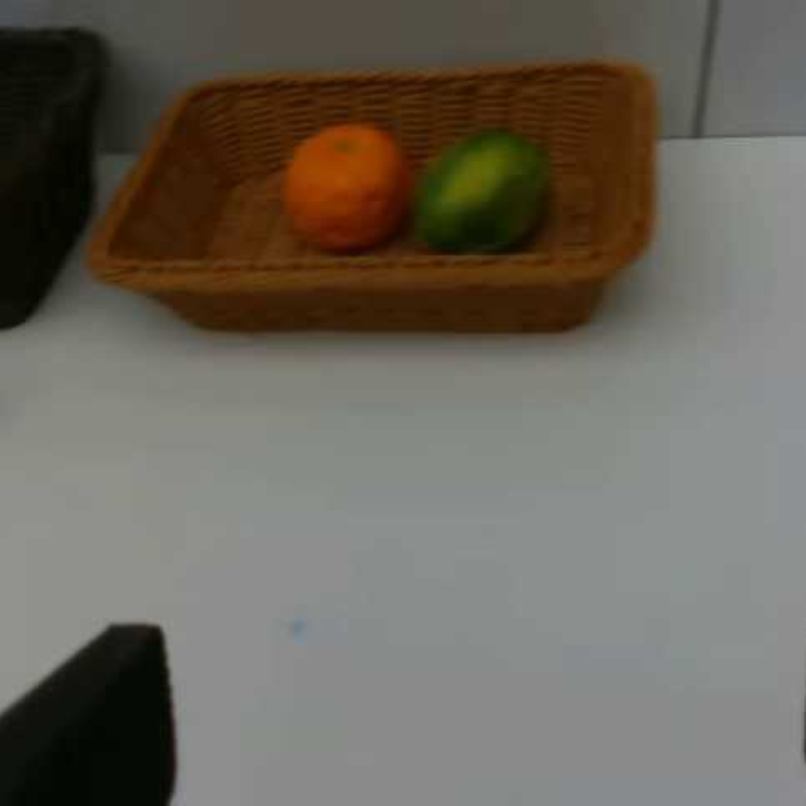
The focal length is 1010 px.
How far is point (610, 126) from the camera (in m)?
0.594
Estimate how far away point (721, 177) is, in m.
0.620
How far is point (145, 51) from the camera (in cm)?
64.7
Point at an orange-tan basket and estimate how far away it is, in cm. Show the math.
Location: (155, 219)
Edges: (115, 197), (654, 197)
Apparent span = 654 - 115 = 539 px
Physical span ~ 28.6 cm
Distance from the camera = focal length * physical span / apparent span = 1010 * 28.6 / 539 = 53.6 cm
